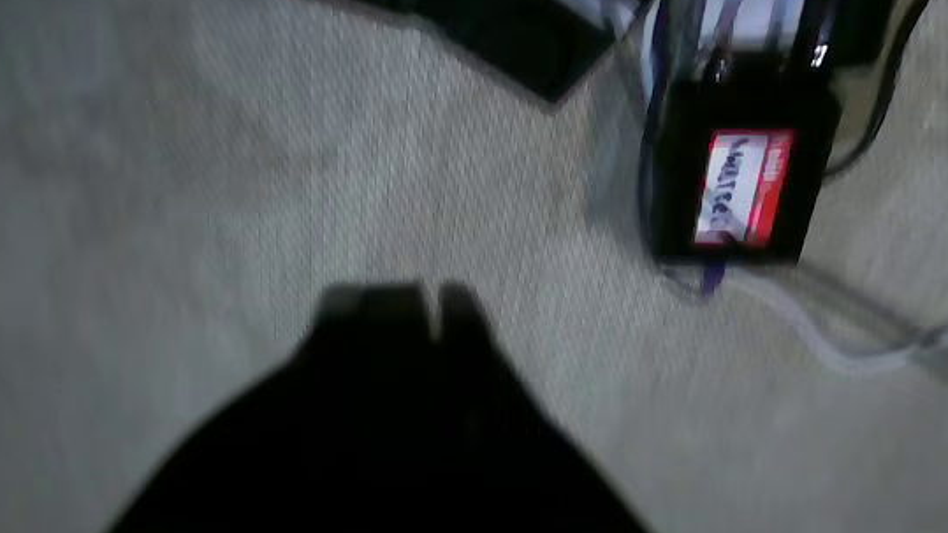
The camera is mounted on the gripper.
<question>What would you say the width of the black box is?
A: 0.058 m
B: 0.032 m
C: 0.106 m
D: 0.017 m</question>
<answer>C</answer>
